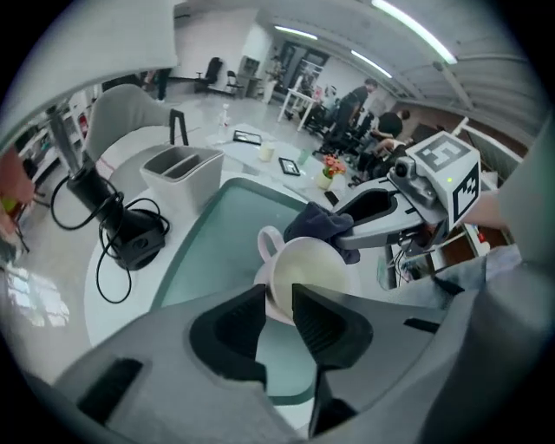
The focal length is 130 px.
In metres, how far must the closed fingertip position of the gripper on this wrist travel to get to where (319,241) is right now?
0.053

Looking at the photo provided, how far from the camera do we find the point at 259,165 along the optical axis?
28.07 inches

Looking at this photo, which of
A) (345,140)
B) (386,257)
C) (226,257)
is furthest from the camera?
(345,140)

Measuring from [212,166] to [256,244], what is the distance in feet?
0.449

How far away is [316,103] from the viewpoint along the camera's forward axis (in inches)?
86.97

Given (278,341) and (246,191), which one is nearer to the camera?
(278,341)

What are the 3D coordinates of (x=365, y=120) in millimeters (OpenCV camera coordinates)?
(1844, -2134, 2022)

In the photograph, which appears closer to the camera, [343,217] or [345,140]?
[343,217]

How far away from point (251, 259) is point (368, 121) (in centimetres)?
341.6

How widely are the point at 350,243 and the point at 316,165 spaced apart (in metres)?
0.943

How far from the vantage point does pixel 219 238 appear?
0.650 ft

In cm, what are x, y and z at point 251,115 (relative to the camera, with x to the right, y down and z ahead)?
(-52.4, -219.4, 224.8)

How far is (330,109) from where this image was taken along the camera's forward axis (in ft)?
7.063

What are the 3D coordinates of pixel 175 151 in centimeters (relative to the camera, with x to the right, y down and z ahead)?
(-18.9, -13.1, 19.0)

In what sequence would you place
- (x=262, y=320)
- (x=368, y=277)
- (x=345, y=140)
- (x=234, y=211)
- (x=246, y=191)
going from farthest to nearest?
(x=345, y=140) → (x=368, y=277) → (x=246, y=191) → (x=234, y=211) → (x=262, y=320)

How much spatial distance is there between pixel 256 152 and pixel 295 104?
126.28 inches

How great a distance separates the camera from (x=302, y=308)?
0.280 ft

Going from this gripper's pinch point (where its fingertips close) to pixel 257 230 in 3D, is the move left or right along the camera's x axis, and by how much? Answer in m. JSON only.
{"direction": "left", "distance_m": 0.043}

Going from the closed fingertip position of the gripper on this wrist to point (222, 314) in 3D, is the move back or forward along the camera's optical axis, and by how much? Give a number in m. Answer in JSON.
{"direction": "back", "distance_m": 0.058}

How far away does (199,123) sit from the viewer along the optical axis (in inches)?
62.97

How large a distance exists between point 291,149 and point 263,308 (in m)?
1.063

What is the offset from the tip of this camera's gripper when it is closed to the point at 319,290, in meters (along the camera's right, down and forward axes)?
(0.022, -0.004, -0.025)

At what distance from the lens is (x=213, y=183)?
0.195m

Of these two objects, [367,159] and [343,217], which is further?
[367,159]

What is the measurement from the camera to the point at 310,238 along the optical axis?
130mm

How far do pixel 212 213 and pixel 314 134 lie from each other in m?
3.392

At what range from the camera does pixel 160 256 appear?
0.146 meters
